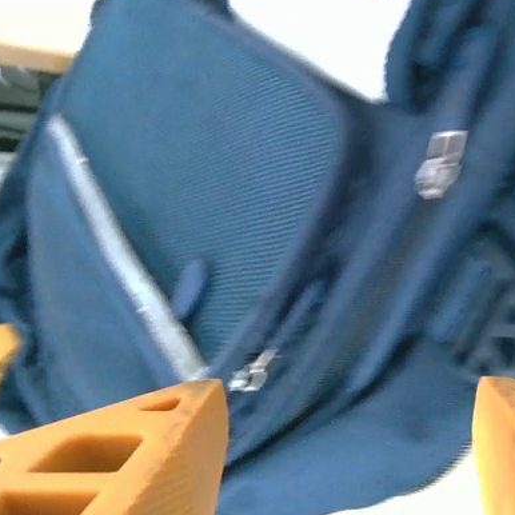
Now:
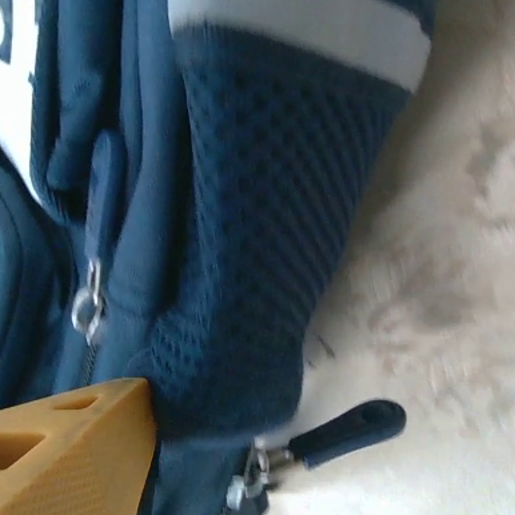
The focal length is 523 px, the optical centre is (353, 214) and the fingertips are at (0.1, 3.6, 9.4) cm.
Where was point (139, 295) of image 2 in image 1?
[499, 160]
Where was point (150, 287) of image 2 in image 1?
[511, 154]
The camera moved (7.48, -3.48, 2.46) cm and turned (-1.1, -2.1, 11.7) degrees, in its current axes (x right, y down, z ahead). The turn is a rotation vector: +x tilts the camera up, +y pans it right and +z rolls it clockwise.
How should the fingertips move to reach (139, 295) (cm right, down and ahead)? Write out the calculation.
Same point in image 1: (499, 160)
Lens distortion: small
With the camera's turn undone = (499, 160) rotated by (1.1, 2.1, -11.7) degrees = (505, 118)
Disparity in x = 505 - 139 = 366 px
Pixels from centre = 505 - 353 = 152 px
Depth = (focal length * move right - pixels from centre * move ahead) / disparity = (523 * 7.48 - 152 * 2.46) / 366 = (3912.04 - 373.92) / 366 = 3538.12 / 366 = 9.7 cm
Right of the camera = (x - centre x) * depth / focal length = (139 - 353) * 9.7 / 523 = -4.0 cm
Down from the camera = (y - centre y) * depth / focal length = (295 - 214) * 9.7 / 523 = 1.5 cm
Offset = (right, down, depth) - fingertips = (-4.0, 1.5, 9.7) - (0.1, 3.6, 9.4) = (-4.1, -2.1, 0.3) cm
Would closing now pinch that exact spot? maybe
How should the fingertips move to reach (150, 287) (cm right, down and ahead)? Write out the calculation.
Same point in image 1: (511, 154)
Lens distortion: small
With the camera's turn undone = (511, 154) rotated by (1.1, 2.1, -11.7) degrees = (516, 110)
Disparity in x = 516 - 150 = 366 px
Pixels from centre = 516 - 353 = 163 px
Depth = (focal length * move right - pixels from centre * move ahead) / disparity = (523 * 7.48 - 163 * 2.46) / 366 = (3912.04 - 400.98) / 366 = 3511.06 / 366 = 9.6 cm
Right of the camera = (x - centre x) * depth / focal length = (150 - 353) * 9.6 / 523 = -3.7 cm
Down from the camera = (y - centre y) * depth / focal length = (287 - 214) * 9.6 / 523 = 1.3 cm
Offset = (right, down, depth) - fingertips = (-3.7, 1.3, 9.6) - (0.1, 3.6, 9.4) = (-3.8, -2.3, 0.2) cm
Would closing now pinch that exact spot? no
